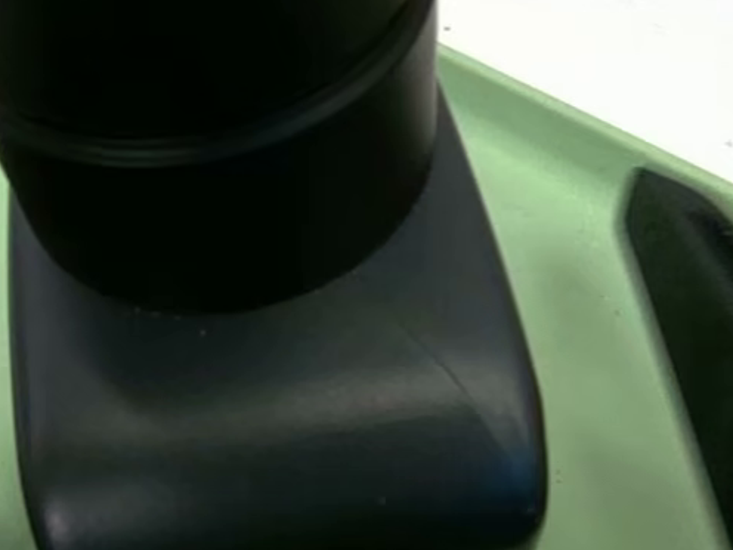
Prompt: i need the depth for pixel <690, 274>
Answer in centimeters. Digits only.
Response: 11.2

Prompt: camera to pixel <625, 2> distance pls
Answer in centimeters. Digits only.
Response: 23.7

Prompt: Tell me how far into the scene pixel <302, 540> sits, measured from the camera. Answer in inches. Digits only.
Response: 3.1

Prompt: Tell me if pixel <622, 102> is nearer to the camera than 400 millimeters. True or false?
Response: true

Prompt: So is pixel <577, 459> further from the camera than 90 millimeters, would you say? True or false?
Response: true

